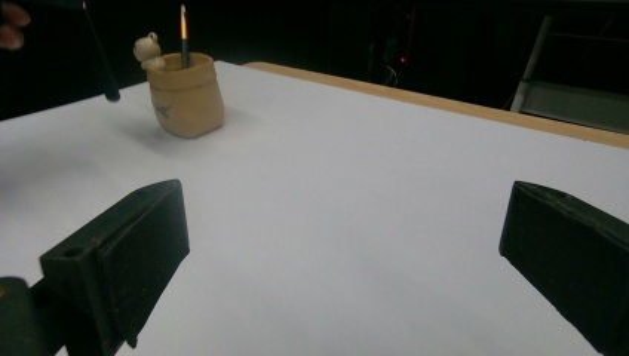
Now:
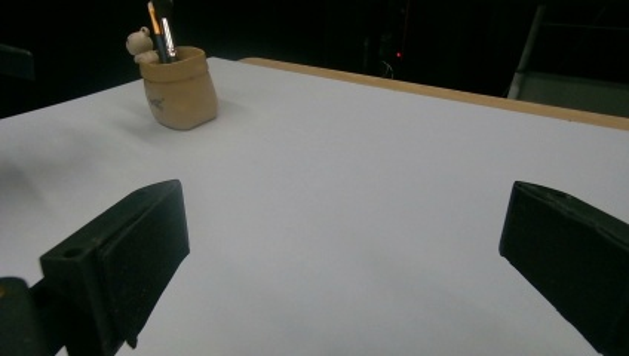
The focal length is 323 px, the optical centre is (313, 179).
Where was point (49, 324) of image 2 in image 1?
on the gripper
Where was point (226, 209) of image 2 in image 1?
[233, 227]
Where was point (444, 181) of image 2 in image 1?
[458, 203]
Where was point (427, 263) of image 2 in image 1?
[444, 293]
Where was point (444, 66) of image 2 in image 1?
[448, 72]
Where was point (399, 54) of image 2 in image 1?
[404, 59]
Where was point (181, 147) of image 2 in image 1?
[187, 157]
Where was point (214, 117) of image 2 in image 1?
[220, 126]
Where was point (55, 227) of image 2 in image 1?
[57, 241]
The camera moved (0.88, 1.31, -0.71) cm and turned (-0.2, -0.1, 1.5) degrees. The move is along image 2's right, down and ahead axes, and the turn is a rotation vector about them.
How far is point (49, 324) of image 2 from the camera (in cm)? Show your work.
Match in image 1: it moves with the camera, so can't triangulate
Depth ≈ 5.3 cm
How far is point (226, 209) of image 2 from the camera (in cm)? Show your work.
Match in image 1: (233, 227)
Lens distortion: small
Without the rotation = (233, 227) rotated by (0.2, 0.1, -1.5) degrees = (235, 228)
Disparity in y = 228 − 209 = 19 px
Pixels from centre = 228 − 179 = 49 px
Depth = (focal length × move down − pixels from centre × move ahead) ÷ disparity = (323 × 1.31 − 49 × (-0.71)) ÷ 19 = (423.13 − (-34.79)) ÷ 19 = 457.92 ÷ 19 = 24.1 cm
